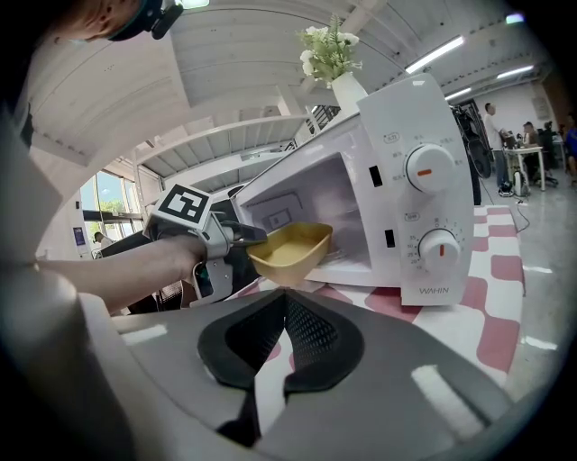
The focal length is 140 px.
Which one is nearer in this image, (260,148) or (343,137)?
(343,137)

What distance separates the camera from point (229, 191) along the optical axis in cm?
171.5

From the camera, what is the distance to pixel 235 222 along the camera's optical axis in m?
0.20

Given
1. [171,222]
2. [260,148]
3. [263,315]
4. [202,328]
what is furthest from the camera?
[260,148]

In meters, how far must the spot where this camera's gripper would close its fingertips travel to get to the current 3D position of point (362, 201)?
0.14

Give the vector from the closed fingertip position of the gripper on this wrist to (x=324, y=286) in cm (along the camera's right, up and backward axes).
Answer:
(8.1, -7.1, -15.1)

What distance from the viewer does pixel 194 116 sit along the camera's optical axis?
4.567 feet

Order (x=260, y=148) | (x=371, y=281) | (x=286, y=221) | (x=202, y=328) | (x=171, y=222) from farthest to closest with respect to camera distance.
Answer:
(x=260, y=148)
(x=286, y=221)
(x=371, y=281)
(x=171, y=222)
(x=202, y=328)

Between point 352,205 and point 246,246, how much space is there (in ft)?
1.17

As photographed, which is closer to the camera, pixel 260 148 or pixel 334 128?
pixel 334 128

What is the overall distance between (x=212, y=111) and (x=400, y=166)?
2.42 m

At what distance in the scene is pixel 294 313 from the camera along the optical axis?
8.8 centimetres

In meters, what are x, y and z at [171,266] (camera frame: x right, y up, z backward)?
(-0.137, -0.048, -0.129)

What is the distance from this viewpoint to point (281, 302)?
0.10 m

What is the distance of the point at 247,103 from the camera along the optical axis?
5.276ft

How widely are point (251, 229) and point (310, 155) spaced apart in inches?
5.85

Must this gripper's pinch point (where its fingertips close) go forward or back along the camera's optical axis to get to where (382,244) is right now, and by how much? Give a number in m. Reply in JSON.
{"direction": "forward", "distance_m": 0.047}

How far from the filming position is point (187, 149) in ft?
3.59

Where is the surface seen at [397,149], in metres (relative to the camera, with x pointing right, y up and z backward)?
(0.094, 0.066, -0.089)

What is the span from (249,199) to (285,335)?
279 millimetres

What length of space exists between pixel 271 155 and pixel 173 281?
1.33 metres

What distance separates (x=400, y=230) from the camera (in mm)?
112

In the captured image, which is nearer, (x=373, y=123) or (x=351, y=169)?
(x=373, y=123)

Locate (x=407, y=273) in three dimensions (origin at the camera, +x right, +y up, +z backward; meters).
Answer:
(0.133, -0.053, -0.118)

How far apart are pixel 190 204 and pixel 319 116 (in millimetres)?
4788

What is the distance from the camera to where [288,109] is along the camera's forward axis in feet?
5.51

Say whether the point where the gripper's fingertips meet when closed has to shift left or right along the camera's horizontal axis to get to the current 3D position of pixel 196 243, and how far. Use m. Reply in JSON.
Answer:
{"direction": "left", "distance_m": 0.111}
